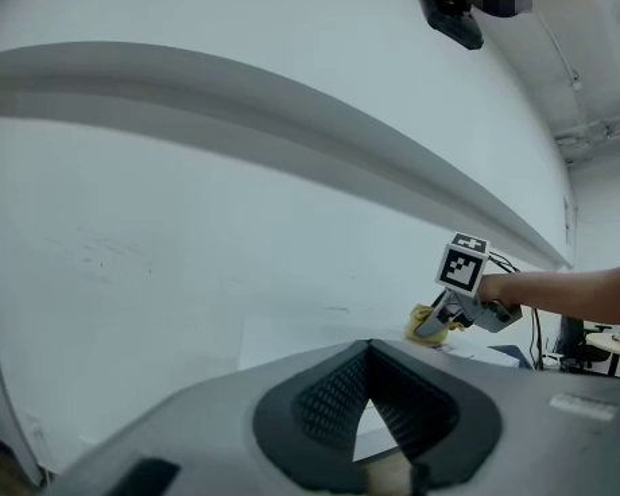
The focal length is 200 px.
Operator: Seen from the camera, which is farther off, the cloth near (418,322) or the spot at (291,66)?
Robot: The spot at (291,66) is deeper.
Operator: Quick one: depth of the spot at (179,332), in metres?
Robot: 0.472 m from the camera.
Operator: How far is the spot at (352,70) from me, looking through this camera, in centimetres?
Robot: It's roughly 42.3 cm from the lens.
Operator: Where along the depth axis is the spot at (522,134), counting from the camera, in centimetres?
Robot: Depth: 72.2 cm.
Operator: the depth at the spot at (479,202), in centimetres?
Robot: Maybe 71.3 cm.
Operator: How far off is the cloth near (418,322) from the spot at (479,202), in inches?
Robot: My estimate is 31.0 in.
